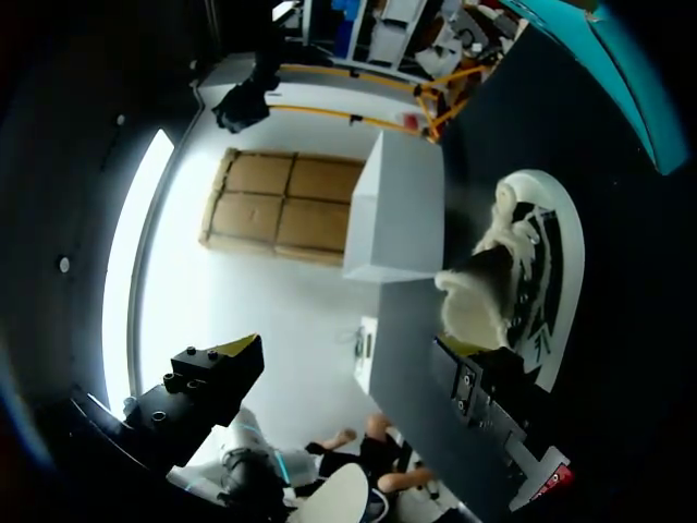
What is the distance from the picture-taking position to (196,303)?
55.12 inches

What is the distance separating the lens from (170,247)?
4.675 ft

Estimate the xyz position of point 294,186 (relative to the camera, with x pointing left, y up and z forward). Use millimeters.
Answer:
(382, 512, 1570)

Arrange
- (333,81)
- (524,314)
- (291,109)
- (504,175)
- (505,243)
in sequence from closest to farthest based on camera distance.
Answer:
(524,314), (505,243), (504,175), (291,109), (333,81)

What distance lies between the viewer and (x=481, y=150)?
0.303m

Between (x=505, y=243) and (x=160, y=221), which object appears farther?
(x=160, y=221)

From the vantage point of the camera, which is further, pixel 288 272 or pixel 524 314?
pixel 288 272

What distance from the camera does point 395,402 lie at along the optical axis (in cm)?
47.9

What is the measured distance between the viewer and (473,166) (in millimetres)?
329

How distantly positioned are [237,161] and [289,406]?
75.46 inches

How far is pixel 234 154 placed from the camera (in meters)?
1.566

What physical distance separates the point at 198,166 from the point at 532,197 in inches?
86.17

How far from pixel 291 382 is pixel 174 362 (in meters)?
1.663

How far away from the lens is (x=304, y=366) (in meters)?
1.487

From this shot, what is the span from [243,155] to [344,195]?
897 mm

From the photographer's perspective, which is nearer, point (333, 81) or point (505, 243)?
point (505, 243)

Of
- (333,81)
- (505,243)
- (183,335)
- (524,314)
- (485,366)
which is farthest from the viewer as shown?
(333,81)

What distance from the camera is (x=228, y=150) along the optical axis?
1.552 m

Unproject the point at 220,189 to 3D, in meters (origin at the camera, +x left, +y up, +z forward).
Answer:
(0.957, 0.522, 1.494)

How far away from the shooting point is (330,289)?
1.595 meters

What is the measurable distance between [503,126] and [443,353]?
0.337 m

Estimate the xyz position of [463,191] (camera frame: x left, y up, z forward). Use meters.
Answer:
(-0.202, 0.118, 0.359)

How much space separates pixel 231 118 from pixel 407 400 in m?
1.643
